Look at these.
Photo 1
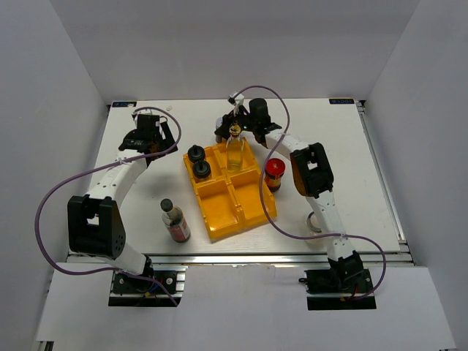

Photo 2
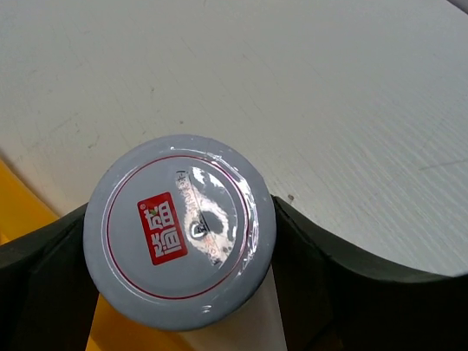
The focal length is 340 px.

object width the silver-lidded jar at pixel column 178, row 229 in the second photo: 6.0 centimeters.
